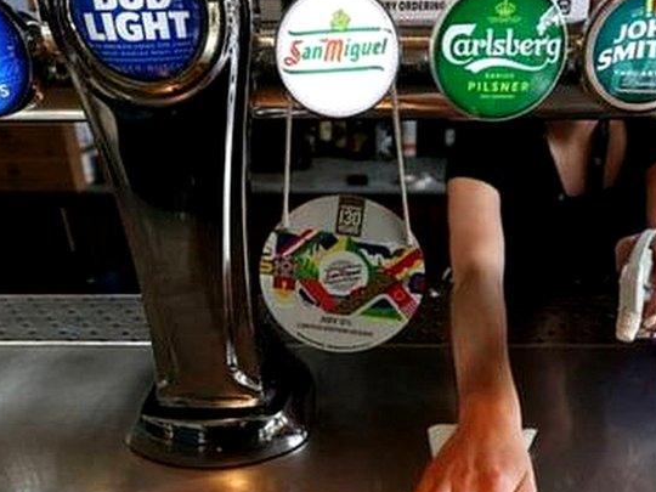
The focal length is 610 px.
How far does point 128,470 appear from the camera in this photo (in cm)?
61

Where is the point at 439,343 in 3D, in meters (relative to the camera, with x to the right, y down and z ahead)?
(0.15, 0.13, 0.80)

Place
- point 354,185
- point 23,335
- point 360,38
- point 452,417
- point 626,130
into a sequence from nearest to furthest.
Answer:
point 360,38 < point 452,417 < point 23,335 < point 626,130 < point 354,185

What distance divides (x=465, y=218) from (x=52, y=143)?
1.77 m

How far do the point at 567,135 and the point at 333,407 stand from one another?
62 centimetres

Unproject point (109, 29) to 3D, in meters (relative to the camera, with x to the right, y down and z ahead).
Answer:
(-0.16, -0.16, 0.46)

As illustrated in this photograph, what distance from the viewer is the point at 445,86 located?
1.60 feet

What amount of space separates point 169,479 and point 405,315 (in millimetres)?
287

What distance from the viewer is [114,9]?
1.48 feet

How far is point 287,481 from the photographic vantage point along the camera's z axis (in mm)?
588

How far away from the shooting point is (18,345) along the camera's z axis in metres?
0.82

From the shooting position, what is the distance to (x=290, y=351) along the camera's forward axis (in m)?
0.75

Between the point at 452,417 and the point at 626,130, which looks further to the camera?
the point at 626,130

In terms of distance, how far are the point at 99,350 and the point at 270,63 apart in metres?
0.49

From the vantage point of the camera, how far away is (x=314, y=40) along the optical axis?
467 millimetres

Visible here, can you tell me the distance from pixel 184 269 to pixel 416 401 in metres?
0.31

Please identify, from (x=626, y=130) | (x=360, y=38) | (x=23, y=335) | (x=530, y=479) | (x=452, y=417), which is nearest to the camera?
(x=360, y=38)

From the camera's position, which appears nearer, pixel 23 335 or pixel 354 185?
pixel 23 335

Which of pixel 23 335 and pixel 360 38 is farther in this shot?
pixel 23 335

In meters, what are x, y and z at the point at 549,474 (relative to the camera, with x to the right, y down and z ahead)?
(0.21, 0.22, 0.58)

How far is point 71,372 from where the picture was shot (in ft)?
2.50

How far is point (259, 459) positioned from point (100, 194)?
6.07 feet

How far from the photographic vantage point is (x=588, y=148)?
3.41 ft
